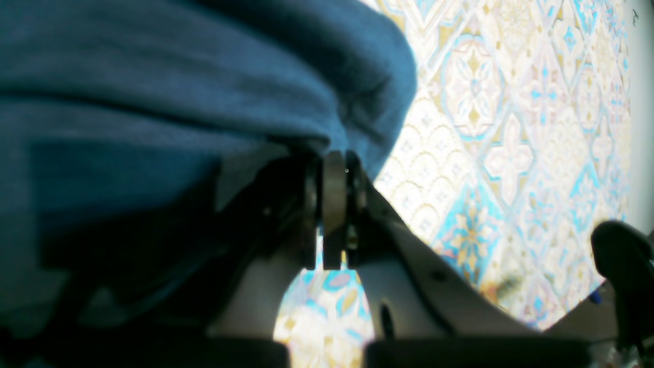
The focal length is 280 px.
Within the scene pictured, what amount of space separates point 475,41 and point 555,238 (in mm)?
262

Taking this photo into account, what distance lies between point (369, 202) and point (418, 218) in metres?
0.140

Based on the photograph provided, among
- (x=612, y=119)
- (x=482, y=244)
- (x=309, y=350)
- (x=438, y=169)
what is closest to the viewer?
(x=309, y=350)

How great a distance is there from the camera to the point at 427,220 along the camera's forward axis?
0.222 m

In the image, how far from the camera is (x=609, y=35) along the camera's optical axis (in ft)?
1.200

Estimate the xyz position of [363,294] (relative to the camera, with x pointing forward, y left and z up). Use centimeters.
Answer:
(20.0, -2.2, -7.8)

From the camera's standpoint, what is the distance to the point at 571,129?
1.109 feet

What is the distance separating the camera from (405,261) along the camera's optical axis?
2.64 inches

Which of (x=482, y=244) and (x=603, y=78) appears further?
(x=603, y=78)

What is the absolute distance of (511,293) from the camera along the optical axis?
11.57 inches

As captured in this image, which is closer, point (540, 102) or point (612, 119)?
point (540, 102)

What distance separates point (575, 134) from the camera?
1.123 feet

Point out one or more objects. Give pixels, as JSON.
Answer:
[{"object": "t-shirt", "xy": [178, 77]}]

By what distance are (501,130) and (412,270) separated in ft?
0.833

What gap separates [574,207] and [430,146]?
0.922 ft

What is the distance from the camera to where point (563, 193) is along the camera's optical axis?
1.111 feet

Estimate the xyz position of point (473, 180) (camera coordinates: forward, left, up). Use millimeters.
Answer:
(246, -126, 6)

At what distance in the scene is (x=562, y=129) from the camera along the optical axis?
32.5 centimetres
